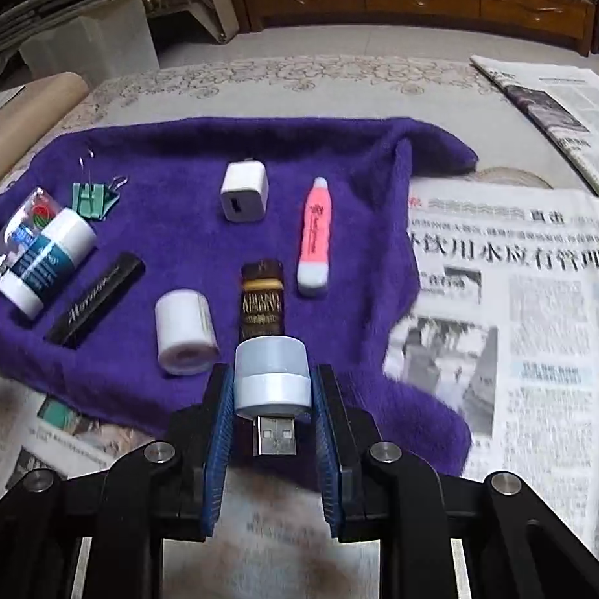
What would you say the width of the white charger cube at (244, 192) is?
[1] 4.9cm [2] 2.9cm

[2] 2.9cm

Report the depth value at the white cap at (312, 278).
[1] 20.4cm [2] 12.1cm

[1] 20.4cm

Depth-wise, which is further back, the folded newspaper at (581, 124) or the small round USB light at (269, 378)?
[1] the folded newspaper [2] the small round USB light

[1] the folded newspaper

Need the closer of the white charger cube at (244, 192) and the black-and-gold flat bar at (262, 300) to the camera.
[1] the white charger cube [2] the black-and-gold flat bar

[2] the black-and-gold flat bar

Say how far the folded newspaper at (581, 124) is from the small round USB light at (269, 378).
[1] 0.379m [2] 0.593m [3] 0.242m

[1] 0.379m

